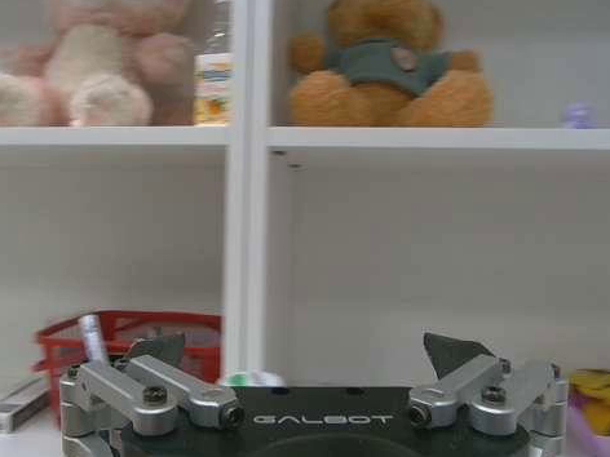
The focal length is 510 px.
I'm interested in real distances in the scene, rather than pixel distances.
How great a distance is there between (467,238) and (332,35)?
32.3 cm

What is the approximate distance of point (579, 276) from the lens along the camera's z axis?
26.89 inches

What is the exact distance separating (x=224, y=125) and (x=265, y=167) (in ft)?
0.23

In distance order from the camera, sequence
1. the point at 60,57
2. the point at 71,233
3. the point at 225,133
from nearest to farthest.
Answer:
the point at 225,133
the point at 60,57
the point at 71,233

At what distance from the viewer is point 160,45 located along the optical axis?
604 mm

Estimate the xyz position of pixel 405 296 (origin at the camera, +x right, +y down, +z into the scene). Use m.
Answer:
(0.137, 0.094, 0.706)

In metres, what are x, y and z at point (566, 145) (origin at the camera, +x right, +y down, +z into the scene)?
(0.228, -0.073, 0.451)

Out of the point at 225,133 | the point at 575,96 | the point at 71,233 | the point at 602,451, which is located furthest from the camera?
the point at 71,233

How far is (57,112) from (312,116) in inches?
12.29

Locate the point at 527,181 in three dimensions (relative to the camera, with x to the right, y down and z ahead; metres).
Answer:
(0.295, -0.062, 0.685)

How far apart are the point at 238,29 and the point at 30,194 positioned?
467 millimetres

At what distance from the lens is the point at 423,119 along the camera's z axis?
514 millimetres

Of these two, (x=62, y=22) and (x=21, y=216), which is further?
(x=21, y=216)

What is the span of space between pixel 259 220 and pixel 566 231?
439 millimetres

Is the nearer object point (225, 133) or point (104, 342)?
point (225, 133)

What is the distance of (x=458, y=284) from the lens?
2.291ft

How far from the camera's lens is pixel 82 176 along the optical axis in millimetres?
741

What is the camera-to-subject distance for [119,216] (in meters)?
0.74

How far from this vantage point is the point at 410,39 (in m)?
0.60

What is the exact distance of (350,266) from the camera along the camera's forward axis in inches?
28.01

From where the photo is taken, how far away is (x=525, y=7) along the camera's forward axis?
0.68 meters

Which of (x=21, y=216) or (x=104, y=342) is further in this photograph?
(x=21, y=216)

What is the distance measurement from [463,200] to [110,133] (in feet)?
1.50
